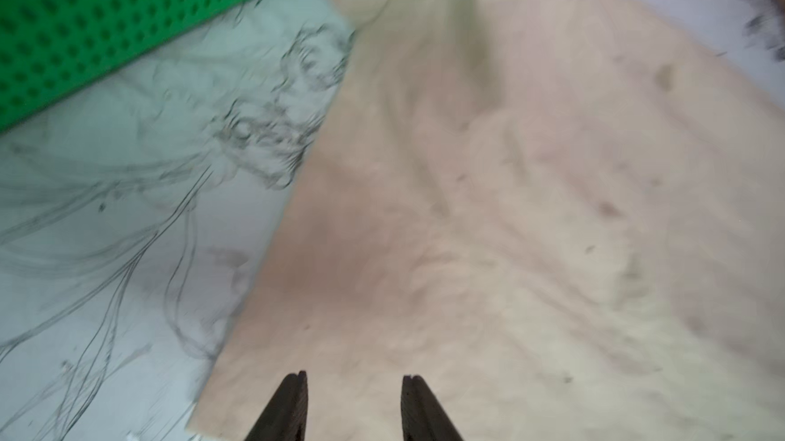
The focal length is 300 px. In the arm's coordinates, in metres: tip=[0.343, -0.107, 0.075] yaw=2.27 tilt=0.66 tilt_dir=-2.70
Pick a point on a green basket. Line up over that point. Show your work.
Green basket: pixel (43, 22)
Going straight down, the gripper lands at: (333, 345)
Gap right in the picture ~ -0.116 m
Gap up in the picture ~ 0.123 m
Picture right, in the arm's axes = (cos(yaw), sin(yaw)) = (cos(2.27), sin(2.27)) = (-0.644, 0.765)
Picture up, in the arm's axes = (-sin(yaw), cos(yaw)) = (-0.765, -0.644)
Move = gap right * picture right + gap up * picture up = -0.116 * (-0.644, 0.765) + 0.123 * (-0.765, -0.644) = (-0.019, -0.168) m
Target = tip + move = (0.343, -0.107) + (-0.019, -0.168) = (0.324, -0.275) m
Distance to move = sqrt((-0.019)**2 + (-0.168)**2) = 0.169 m
Lined up before the move (within 0.02 m)? 0.169 >= 0.02, so no
